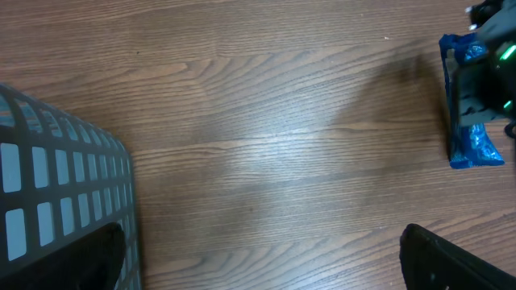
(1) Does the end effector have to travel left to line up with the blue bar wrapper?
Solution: no
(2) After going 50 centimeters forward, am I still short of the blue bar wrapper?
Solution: no
